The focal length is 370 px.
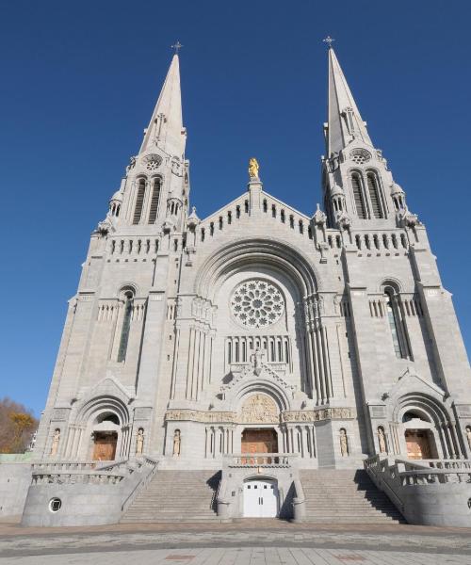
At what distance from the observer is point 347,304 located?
26.5 m

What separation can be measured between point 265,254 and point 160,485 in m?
17.9

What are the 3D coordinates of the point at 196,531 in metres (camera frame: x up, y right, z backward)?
(-8.12, -1.27, -11.97)

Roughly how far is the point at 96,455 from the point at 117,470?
787cm

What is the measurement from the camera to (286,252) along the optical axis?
29.2m

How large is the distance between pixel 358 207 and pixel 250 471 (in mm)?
23762

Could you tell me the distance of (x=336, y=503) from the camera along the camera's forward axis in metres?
16.4

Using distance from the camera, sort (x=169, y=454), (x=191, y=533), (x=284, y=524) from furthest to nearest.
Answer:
(x=169, y=454) > (x=284, y=524) > (x=191, y=533)

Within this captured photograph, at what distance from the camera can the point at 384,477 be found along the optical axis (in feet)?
57.0

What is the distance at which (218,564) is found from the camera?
684cm

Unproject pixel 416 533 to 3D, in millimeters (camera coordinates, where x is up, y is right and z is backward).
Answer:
(-8027, 5798, -11742)

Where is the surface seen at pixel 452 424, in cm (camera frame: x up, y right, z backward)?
(-828, 1267, -2144)

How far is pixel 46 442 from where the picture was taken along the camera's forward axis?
22031 millimetres

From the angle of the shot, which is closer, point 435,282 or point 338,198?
point 435,282

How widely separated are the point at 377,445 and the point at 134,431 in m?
14.2

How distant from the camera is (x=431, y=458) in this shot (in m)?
21.8

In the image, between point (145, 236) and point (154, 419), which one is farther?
point (145, 236)

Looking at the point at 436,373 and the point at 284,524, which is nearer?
the point at 284,524

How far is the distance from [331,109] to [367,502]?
125ft

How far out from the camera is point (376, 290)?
2678 cm

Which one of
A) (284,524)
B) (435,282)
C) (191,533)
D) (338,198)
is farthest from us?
(338,198)

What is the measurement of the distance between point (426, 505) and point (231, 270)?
20305 mm

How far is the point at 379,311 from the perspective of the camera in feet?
85.6
